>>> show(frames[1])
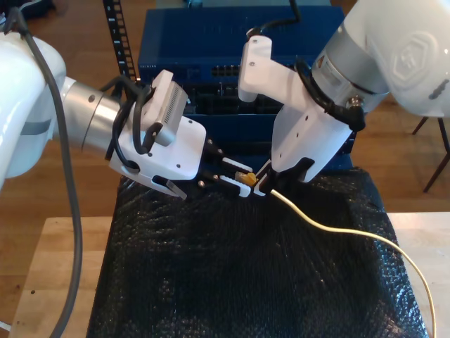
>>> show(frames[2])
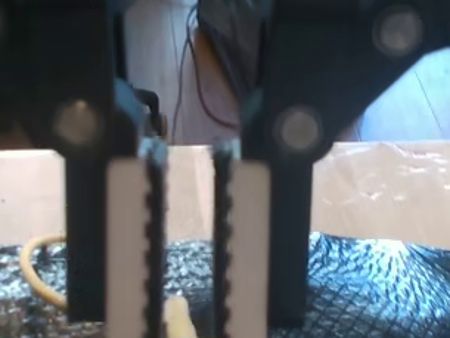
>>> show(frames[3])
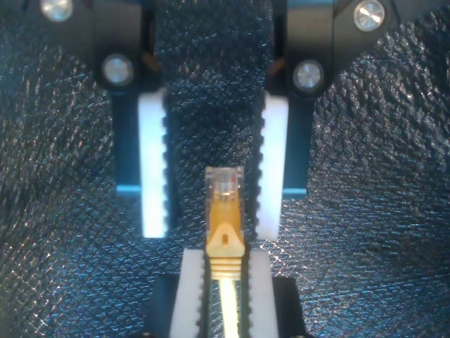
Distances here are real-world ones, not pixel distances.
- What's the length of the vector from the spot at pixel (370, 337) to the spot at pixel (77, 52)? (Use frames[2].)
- 38.7 cm
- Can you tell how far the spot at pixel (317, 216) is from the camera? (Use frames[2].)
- 68.3 cm
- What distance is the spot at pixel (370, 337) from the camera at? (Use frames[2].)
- 49.5 cm
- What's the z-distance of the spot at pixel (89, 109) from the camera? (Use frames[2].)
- 14.3 cm
